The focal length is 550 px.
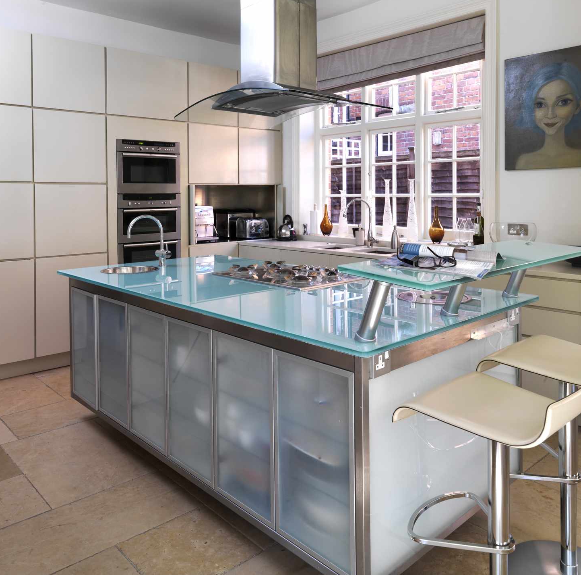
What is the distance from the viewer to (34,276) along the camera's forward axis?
4194 millimetres

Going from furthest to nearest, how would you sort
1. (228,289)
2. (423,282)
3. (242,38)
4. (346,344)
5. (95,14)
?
1. (95,14)
2. (242,38)
3. (228,289)
4. (346,344)
5. (423,282)

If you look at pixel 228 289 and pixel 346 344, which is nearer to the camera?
pixel 346 344

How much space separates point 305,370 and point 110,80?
3.54 meters

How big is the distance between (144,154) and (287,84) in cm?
192

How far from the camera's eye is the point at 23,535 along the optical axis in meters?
2.23

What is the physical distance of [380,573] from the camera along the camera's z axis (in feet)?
5.77

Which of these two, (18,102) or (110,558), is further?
(18,102)

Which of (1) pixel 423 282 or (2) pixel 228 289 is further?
(2) pixel 228 289

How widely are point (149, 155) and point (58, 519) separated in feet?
10.3

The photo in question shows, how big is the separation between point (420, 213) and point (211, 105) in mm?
2271

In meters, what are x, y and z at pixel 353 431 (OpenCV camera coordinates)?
(0.19, 0.44, 1.67)

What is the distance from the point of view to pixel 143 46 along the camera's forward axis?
5052 mm

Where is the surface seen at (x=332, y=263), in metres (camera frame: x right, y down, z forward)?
(0.34, -0.20, 4.45)

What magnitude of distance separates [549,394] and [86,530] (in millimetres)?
2581

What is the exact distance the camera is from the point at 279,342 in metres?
1.90

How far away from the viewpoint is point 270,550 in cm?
212

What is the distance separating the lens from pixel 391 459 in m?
1.79

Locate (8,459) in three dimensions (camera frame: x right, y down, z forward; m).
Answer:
(-1.48, 0.90, 2.88)

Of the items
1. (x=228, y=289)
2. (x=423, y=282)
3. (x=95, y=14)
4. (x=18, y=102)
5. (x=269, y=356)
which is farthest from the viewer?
(x=95, y=14)

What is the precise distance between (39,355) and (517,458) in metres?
3.51

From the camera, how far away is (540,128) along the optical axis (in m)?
3.56

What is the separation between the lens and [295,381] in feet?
6.12
